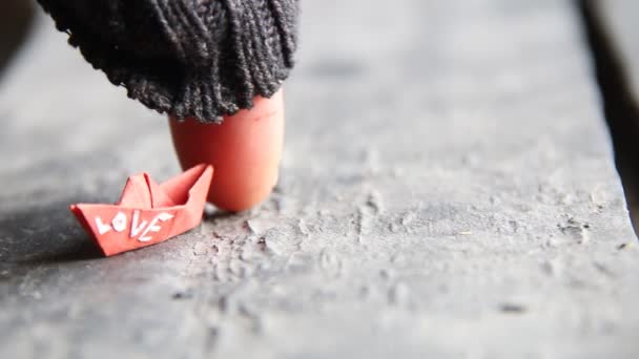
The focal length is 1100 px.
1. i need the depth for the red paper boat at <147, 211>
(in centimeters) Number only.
15.2
